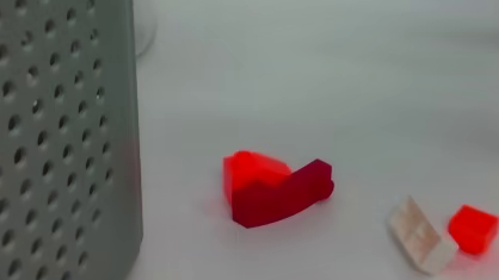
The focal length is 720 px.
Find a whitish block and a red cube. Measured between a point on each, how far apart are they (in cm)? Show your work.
Whitish block: pixel (422, 232), depth ≈ 29.3 cm
Red cube: pixel (473, 228), depth ≈ 29.4 cm
Gap across the image ≈ 2.1 cm
Depth gap = 29.4 - 29.3 = 0.1 cm
Distance = sqrt(gap across the image^2 + depth gap^2) = sqrt(2.1^2 + 0.1^2) = 2.1 cm
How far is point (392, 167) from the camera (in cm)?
35.7
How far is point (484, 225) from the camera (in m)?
0.294
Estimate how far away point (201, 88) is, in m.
0.443
